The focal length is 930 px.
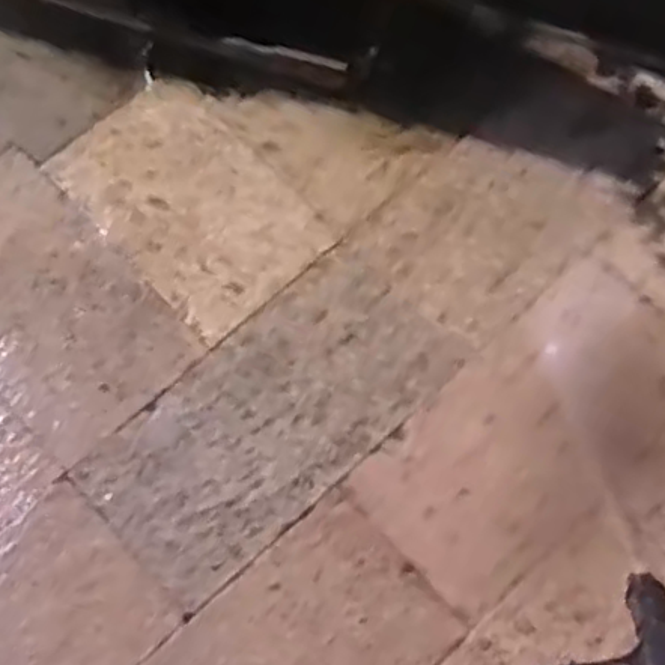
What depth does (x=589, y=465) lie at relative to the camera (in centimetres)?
149.6

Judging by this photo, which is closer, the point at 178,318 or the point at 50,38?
the point at 178,318

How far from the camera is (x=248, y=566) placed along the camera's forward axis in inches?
56.32

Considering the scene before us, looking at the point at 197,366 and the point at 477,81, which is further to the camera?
the point at 477,81

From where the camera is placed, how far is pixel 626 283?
63.10 inches

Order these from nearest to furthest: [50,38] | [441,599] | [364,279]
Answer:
[441,599]
[364,279]
[50,38]

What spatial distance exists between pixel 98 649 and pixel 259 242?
2.352 feet

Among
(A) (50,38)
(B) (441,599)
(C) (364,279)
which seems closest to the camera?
(B) (441,599)

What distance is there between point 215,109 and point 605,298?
78.1 cm

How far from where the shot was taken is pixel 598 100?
5.665 ft

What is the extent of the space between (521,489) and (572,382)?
0.654 feet

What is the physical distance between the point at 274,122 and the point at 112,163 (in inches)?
12.06

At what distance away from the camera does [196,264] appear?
159.2 cm

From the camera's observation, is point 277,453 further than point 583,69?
No

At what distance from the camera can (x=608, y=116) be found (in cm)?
172.8

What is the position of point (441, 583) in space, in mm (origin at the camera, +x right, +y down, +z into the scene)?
(171, 395, 1447)

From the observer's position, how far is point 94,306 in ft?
5.17

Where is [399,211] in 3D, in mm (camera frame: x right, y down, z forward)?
(117, -212, 1644)

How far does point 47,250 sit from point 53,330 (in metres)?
0.15

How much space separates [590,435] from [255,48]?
0.93 m

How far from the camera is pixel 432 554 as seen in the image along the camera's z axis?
4.773ft

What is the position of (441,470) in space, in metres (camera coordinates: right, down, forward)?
(0.175, 0.222, 1.485)

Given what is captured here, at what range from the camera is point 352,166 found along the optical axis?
1.68 meters
